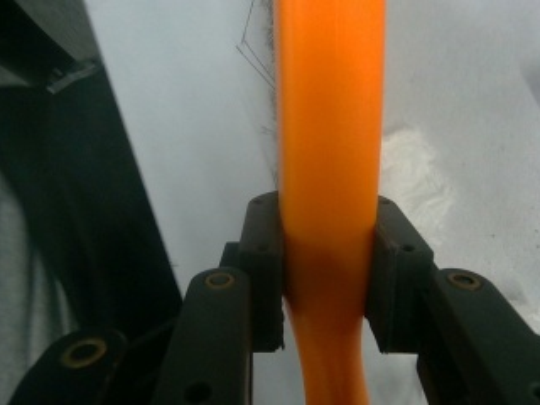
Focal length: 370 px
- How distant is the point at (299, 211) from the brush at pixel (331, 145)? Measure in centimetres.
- 1.7 centimetres
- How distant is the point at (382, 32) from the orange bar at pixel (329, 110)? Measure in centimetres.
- 2.0 centimetres
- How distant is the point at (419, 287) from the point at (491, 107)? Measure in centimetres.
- 11.2 centimetres
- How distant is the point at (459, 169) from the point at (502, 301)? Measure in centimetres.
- 10.1 centimetres
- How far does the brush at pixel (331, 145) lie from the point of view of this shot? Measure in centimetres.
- 7.7 centimetres
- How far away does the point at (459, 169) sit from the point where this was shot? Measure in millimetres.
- 151 millimetres
